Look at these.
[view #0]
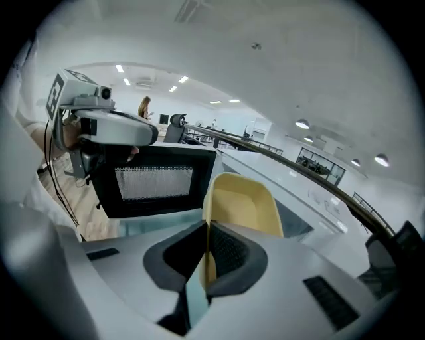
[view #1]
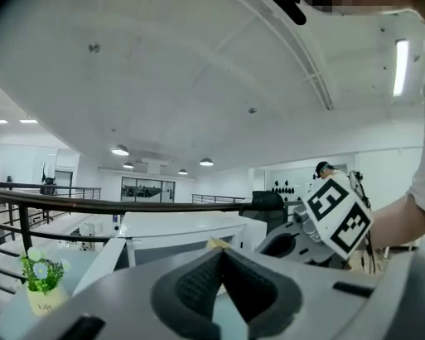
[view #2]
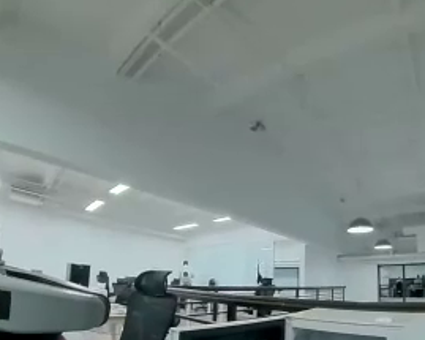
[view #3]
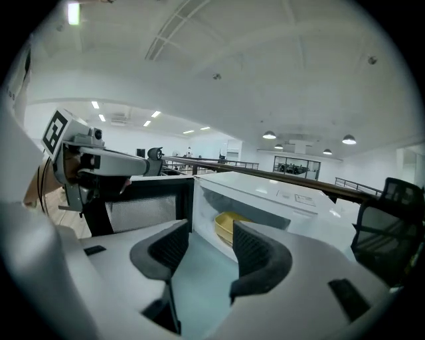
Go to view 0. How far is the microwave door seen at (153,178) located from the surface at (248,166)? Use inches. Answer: 9.9
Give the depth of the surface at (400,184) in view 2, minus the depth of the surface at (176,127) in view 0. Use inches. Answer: 117.5
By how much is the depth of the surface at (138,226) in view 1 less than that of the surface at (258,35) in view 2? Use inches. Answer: 88.1
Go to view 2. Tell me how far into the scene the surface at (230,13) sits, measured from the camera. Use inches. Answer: 93.5
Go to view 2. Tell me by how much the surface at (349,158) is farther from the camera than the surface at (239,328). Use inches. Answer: 135.3
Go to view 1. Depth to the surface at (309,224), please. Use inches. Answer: 5.1
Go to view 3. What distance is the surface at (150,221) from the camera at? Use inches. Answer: 10.8
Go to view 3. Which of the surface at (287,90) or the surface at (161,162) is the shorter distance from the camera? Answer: surface at (161,162)
